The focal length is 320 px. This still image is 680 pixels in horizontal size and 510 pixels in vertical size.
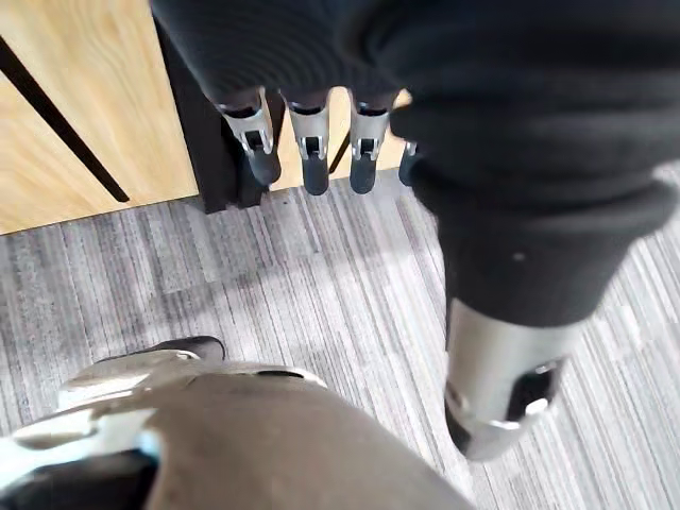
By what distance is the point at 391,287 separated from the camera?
2.553 feet

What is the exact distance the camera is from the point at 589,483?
868 mm

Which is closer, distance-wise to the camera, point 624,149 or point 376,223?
point 624,149

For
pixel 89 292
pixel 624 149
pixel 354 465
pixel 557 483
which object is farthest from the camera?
pixel 557 483

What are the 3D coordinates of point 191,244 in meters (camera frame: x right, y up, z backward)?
(-0.319, 0.040, -0.651)

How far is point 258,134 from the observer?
0.521ft

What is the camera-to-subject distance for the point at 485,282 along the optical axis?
5.5 centimetres

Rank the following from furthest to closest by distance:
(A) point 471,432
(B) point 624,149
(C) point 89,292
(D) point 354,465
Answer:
(C) point 89,292 > (D) point 354,465 > (A) point 471,432 > (B) point 624,149

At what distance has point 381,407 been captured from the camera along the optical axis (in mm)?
721

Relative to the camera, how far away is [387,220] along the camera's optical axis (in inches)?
31.65

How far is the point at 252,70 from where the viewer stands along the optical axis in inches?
3.02

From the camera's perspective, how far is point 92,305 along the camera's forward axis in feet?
1.94

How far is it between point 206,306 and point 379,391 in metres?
0.42

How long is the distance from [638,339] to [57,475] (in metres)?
1.34

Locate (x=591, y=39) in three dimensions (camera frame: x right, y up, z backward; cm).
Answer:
(2.7, 2.5, -3.6)

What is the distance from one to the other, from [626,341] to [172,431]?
126.3 cm

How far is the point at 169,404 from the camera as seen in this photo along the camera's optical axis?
0.13 meters

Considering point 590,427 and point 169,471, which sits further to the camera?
point 590,427

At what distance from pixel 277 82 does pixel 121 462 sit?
0.12 meters

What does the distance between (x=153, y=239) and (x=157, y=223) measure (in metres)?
0.03

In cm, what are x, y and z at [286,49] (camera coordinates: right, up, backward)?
(-1.4, 4.6, -6.9)

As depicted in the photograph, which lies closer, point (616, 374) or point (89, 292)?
point (89, 292)

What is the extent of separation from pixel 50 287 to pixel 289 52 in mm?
735
